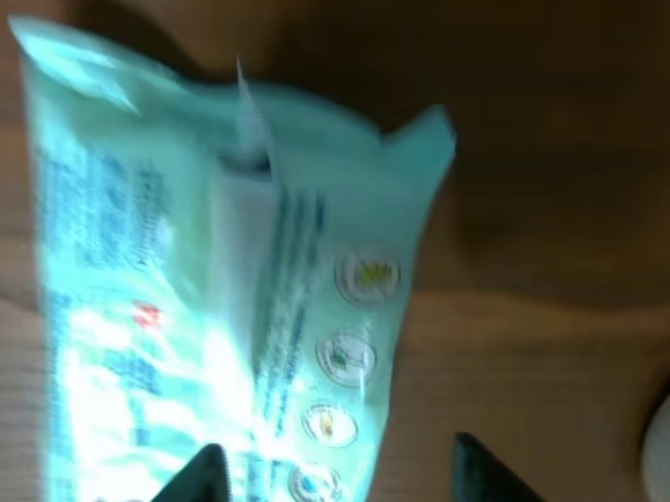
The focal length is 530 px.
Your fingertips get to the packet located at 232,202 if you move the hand 21 millimetres left, 41 millimetres up and 39 millimetres forward.
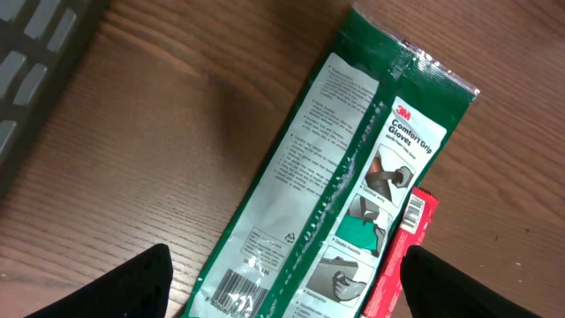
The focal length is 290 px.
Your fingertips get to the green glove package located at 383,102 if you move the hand 85 millimetres right, 8 millimetres up and 172 millimetres forward.
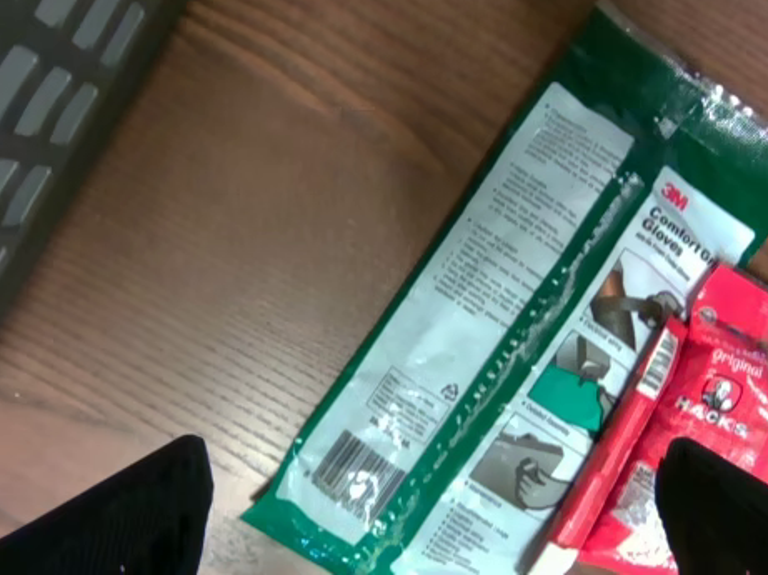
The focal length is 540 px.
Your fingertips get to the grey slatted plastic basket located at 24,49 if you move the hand 121 millimetres left, 63 millimetres up and 102 millimetres forward.
